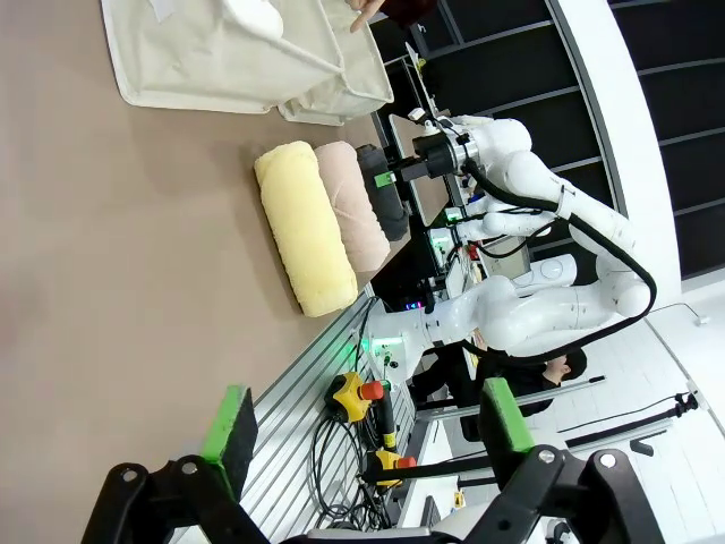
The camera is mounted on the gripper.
Which sits closer to the camera, pixel <648, 110> or pixel <193, 304>, in this frame?
pixel <193, 304>
In the actual world, pixel <82, 104> is how far from pixel <632, 122>?
506.6cm
20cm — is pixel <114, 87> closer than that to the camera? (yes/no)
no
Need the closer of pixel <632, 122> and pixel <82, 104> to the camera.
pixel <82, 104>
distance camera pixel <688, 340>
334.8cm
Depth of pixel <52, 447> from the viewer?
19.1cm
